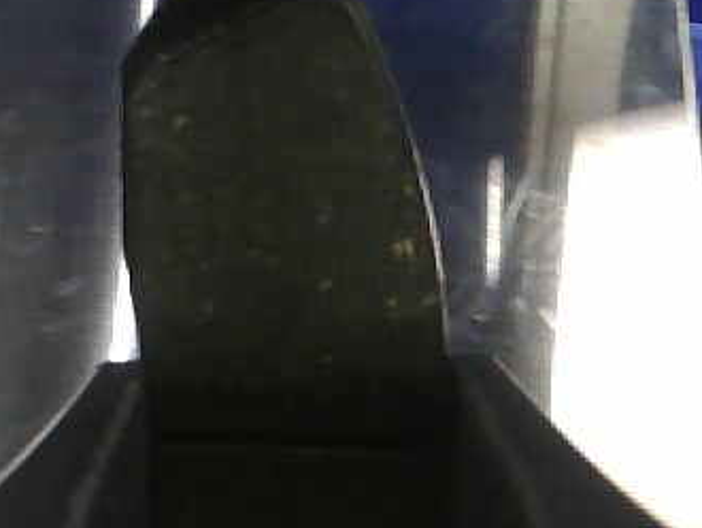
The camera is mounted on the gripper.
Q1. What's the distance to the surface at (205, 431) from the camera position?
[A] 11.8 cm
[B] 19.6 cm
A1. A

Q2. Depth to the surface at (345, 130), please.
[A] 5.0 cm
[B] 24.1 cm
[C] 11.0 cm
[D] 53.0 cm
A2. C

Q3. What's the z-distance of the surface at (328, 367) from the camera?
[A] 11.8 cm
[B] 5.9 cm
A3. A

Q4. Which one is farther, camera-wise: the surface at (381, 369) or the surface at (86, 495)?
[A] the surface at (381, 369)
[B] the surface at (86, 495)
A4. A

Q5. Give me the range from the camera to the surface at (420, 339).
[A] 6.4 cm
[B] 19.6 cm
[C] 3.7 cm
[D] 11.2 cm
A5. D

